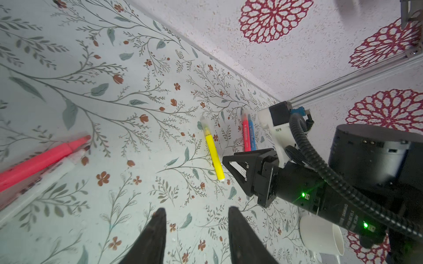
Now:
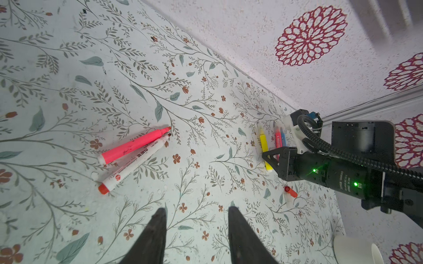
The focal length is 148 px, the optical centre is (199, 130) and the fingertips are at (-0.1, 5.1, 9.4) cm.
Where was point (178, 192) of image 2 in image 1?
[106, 224]
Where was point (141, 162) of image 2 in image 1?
[33, 198]
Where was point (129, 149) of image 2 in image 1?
[3, 185]
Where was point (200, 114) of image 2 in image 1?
[142, 111]
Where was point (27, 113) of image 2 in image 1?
out of view
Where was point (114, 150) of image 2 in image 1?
out of view
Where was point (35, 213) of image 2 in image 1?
out of view
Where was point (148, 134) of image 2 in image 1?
[45, 153]
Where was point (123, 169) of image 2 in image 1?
out of view
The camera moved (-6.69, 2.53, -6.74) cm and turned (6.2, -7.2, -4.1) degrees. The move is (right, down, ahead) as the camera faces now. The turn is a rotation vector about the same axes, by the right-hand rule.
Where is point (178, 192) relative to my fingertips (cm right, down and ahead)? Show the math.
Match in image 1: (106, 224)
Lens distortion: small
Without the rotation = (106, 224) rotated by (-6.2, 7.2, 4.1) degrees = (118, 234)
Shift in x = 118 - 178 = -60 px
Pixels from centre = 118 - 199 = -81 px
Depth = (focal length · move right - pixels from centre · move ahead) / shift = (148 · (-6.69) - (-81) · (-6.74)) / (-60) = (-990.12 - 545.94) / (-60) = -1536.06 / (-60) = 25.6 cm
Right of the camera ≈ -3.7 cm
Down from the camera ≈ 10.0 cm
From the fingertips = (right, down, depth) - fingertips = (-3.7, 10.0, 25.6) - (-0.1, 5.1, 9.4) = (-3.6, 4.9, 16.2) cm
If I closed now, would that point be between the fingertips? no
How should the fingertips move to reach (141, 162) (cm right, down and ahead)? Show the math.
Match in image 1: (33, 198)
Lens distortion: small
Without the rotation = (33, 198) rotated by (-6.2, 7.2, 4.1) degrees = (59, 198)
Shift in x = 59 - 141 = -82 px
Pixels from centre = 59 - 199 = -140 px
Depth = (focal length · move right - pixels from centre · move ahead) / shift = (148 · (-6.69) - (-140) · (-6.74)) / (-82) = (-990.12 - 943.6) / (-82) = -1933.72 / (-82) = 23.6 cm
Right of the camera ≈ -9.0 cm
Down from the camera ≈ 4.7 cm
From the fingertips = (right, down, depth) - fingertips = (-9.0, 4.7, 23.6) - (-0.1, 5.1, 9.4) = (-8.9, -0.4, 14.2) cm
If I closed now, would that point be between the fingertips? no
